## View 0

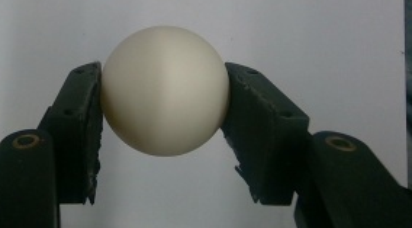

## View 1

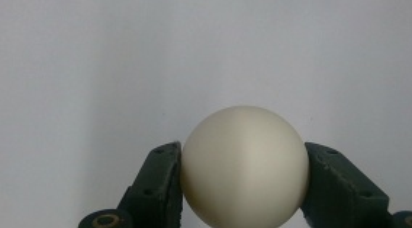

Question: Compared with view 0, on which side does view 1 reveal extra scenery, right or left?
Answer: left

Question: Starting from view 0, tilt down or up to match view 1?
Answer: up

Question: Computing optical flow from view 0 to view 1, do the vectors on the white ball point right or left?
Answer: right

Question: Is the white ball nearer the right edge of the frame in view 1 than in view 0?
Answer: yes

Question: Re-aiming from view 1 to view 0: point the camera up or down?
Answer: down

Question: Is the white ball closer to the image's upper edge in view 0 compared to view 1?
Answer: yes

